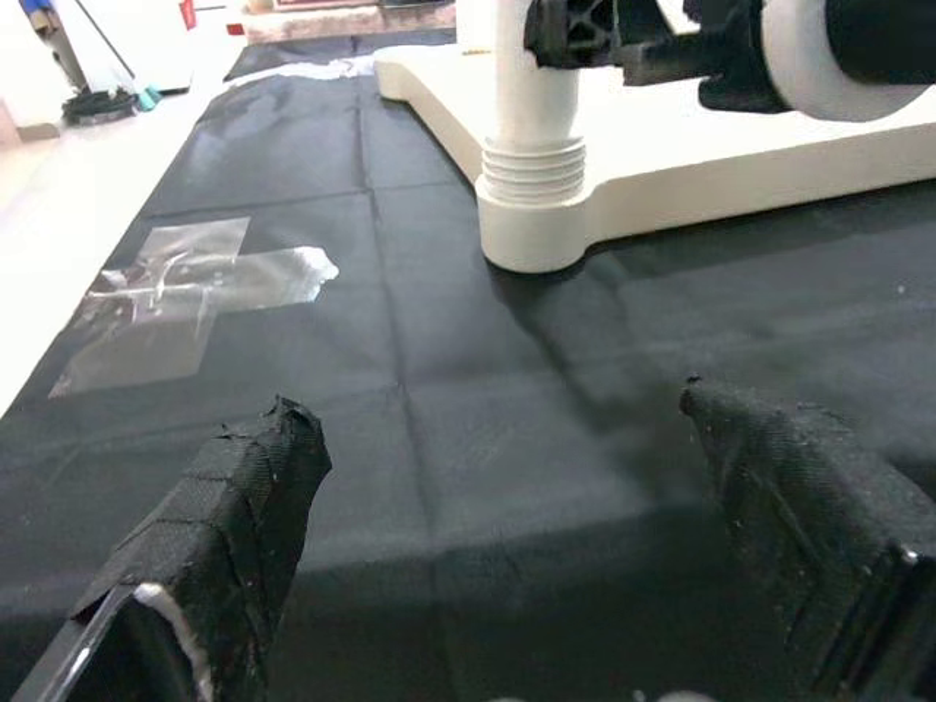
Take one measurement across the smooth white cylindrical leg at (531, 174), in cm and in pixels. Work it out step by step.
True size ≈ 10.1 cm
Opposite edges: (531, 54), (531, 271)
Apparent size = 271 − 54 = 217 px
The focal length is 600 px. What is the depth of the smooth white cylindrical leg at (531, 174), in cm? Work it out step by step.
Depth = focal length × true size ÷ apparent size = 600 × 10.1 ÷ 217 = 27.9 cm
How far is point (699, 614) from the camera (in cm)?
18.8
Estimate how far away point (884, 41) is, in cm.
14.7
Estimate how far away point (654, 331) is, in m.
0.267
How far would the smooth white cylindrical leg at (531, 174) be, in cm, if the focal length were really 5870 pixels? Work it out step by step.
Depth = focal length × true size ÷ apparent size = 5870 × 10.1 ÷ 217 = 273.2 cm
